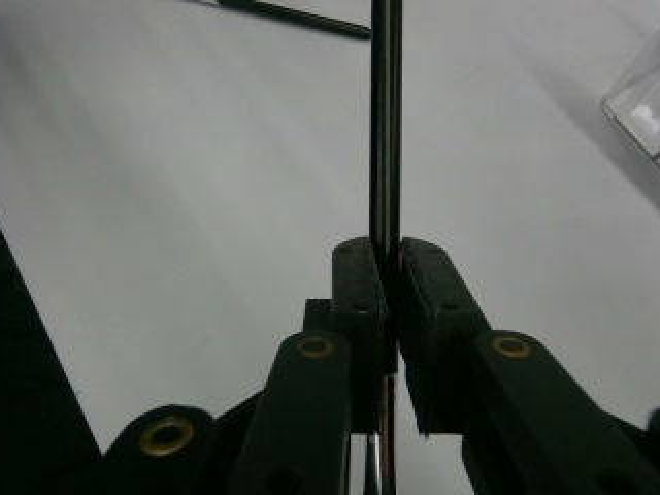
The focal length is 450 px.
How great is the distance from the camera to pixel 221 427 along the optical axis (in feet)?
0.201

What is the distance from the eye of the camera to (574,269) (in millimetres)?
219

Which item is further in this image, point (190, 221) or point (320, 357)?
point (190, 221)

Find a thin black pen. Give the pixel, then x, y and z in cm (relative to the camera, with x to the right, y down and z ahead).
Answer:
(384, 124), at (1.1, -2.4, 8.6)

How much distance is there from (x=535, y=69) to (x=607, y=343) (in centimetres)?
15.3

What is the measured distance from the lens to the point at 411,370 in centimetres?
8.4

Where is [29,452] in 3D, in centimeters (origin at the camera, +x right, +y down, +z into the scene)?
(-16.7, 11.4, 25.4)

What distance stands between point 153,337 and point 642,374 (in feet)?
0.792

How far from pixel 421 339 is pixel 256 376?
164 mm

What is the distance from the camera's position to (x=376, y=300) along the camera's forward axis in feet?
0.253

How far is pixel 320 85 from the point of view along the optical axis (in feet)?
0.860

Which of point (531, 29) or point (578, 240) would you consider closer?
point (578, 240)

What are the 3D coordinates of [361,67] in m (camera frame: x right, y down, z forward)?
(0.019, -0.106, 0.262)

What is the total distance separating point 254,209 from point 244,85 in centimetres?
7.9

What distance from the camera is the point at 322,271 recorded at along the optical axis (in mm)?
235

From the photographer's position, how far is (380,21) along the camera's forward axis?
8.5 centimetres

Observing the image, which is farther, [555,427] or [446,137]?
[446,137]

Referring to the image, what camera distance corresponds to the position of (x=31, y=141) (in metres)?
0.275
